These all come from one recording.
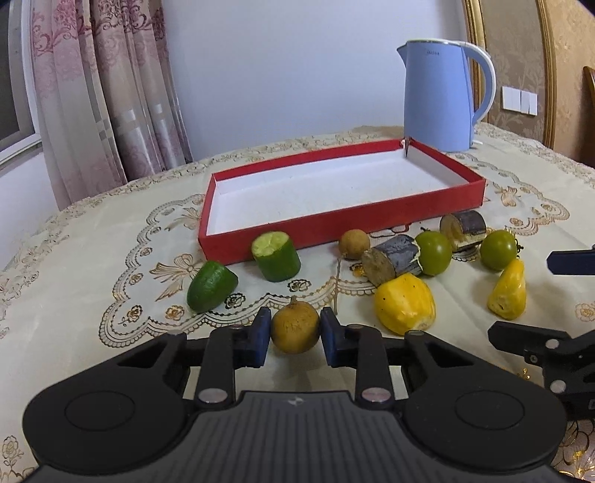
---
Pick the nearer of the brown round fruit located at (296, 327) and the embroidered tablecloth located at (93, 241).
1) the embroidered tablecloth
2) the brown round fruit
2
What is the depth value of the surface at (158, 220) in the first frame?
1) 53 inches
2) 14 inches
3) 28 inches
2
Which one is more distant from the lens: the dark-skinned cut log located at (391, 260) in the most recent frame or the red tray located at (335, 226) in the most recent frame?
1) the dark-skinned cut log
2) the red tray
2
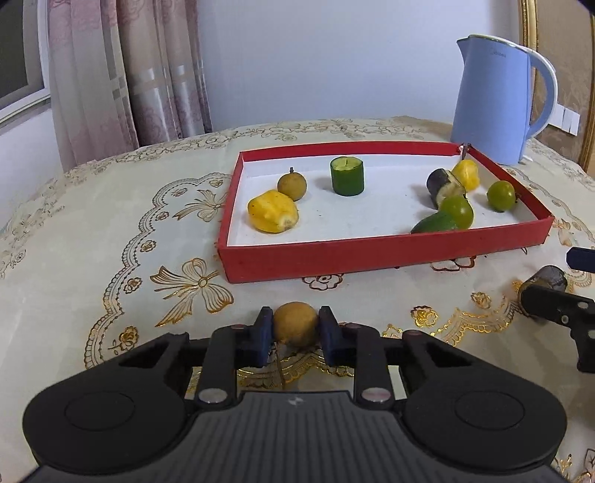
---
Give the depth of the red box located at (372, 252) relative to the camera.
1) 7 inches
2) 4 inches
1
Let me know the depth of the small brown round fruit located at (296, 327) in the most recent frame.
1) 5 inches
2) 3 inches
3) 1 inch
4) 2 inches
1
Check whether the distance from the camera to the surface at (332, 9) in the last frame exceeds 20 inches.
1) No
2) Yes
2
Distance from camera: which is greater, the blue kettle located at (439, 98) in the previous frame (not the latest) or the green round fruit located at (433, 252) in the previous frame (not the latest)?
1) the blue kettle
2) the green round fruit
1
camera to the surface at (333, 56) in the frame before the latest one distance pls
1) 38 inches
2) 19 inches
1
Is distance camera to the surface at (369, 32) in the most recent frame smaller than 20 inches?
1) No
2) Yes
1
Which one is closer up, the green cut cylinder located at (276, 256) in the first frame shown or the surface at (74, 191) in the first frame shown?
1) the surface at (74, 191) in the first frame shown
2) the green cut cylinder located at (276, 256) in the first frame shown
2
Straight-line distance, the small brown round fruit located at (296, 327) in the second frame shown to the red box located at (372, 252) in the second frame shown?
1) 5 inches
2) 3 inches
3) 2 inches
2
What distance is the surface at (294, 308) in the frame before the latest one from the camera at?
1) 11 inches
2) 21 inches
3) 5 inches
3
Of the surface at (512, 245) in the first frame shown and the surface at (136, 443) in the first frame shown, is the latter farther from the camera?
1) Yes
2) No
2
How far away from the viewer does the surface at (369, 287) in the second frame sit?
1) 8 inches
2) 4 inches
1
